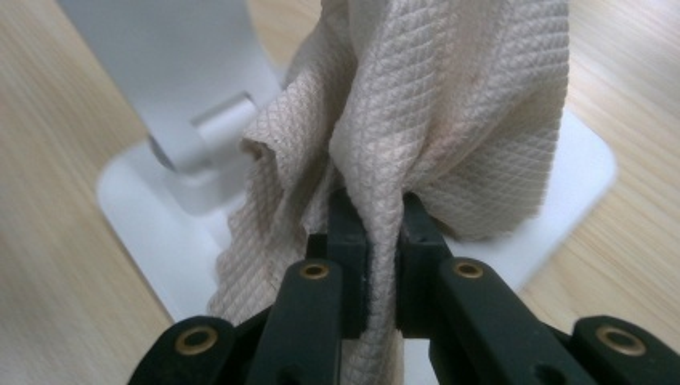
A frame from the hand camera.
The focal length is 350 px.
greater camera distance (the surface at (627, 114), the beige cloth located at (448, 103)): The surface at (627, 114)
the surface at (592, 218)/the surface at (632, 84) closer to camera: The surface at (592, 218)
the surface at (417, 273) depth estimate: 7.4cm
